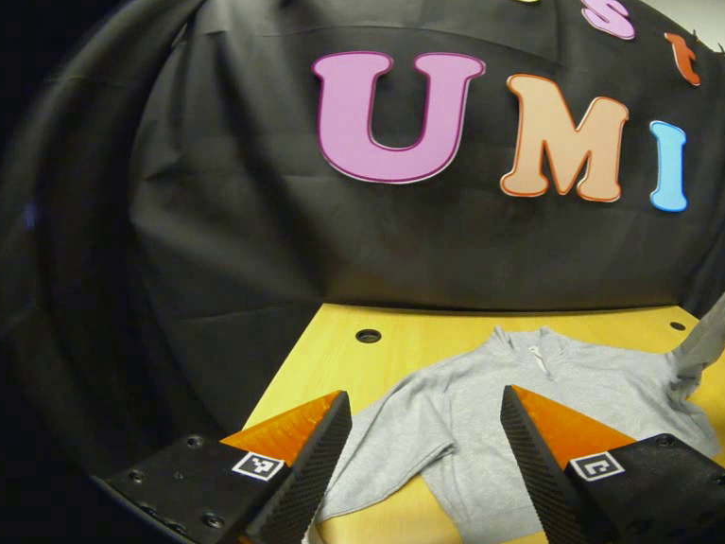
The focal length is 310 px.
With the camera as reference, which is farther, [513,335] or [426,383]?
[513,335]

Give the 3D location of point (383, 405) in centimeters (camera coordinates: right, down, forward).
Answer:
(2.1, 21.6, 39.5)

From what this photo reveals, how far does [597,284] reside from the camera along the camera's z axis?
0.577 metres

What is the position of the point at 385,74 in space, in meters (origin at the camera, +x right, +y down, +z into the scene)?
(0.019, -0.423, 0.460)

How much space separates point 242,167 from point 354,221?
0.909ft

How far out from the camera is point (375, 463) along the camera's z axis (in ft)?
0.978

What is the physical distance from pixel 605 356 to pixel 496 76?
67.7cm

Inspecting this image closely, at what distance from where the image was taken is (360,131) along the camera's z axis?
0.523 meters

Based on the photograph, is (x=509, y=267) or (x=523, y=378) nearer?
(x=523, y=378)

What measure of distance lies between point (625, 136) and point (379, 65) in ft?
1.902

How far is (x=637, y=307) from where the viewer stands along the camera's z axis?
59.0cm

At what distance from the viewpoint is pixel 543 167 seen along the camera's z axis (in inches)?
19.71

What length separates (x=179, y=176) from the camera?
526 millimetres

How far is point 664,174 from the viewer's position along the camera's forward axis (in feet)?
1.417

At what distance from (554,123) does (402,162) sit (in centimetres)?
33.3

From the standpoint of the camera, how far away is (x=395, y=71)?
1.491 ft

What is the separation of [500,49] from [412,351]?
0.709 metres

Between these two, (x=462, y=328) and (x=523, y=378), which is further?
(x=462, y=328)

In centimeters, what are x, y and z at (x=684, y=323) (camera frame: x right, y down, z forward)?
(89.9, 18.7, 47.7)

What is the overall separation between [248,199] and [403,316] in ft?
1.474

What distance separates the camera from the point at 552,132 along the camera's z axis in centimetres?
46.1
